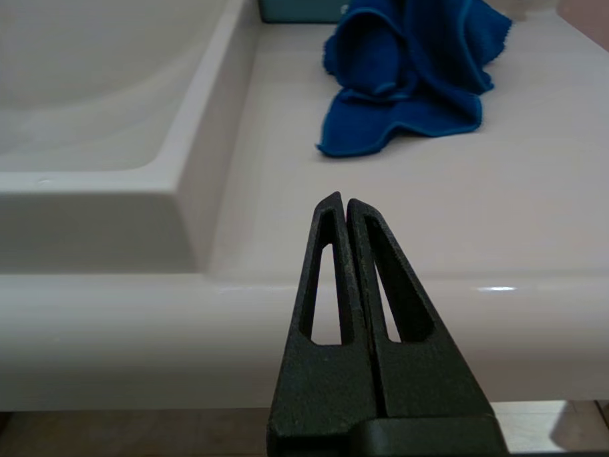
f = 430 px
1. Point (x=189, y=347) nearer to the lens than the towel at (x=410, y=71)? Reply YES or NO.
YES
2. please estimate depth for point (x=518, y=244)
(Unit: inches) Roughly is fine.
9 in
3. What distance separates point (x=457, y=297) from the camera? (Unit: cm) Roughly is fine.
21 cm
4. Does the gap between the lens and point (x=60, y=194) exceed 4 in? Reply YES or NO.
YES
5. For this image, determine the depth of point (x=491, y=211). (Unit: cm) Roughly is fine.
25 cm
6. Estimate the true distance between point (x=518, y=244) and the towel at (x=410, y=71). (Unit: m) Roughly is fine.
0.16 m
